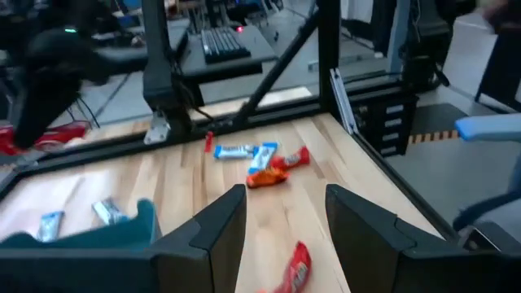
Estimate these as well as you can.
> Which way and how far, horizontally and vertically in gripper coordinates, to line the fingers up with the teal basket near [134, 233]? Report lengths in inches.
Left by 7.6 inches and down by 7.3 inches
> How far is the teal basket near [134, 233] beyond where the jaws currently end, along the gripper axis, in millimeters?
Around 214 millimeters
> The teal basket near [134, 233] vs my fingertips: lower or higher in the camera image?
Lower
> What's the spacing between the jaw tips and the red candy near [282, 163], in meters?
Around 0.376 meters
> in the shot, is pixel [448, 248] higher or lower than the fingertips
Lower
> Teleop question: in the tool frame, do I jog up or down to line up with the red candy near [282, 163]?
Down
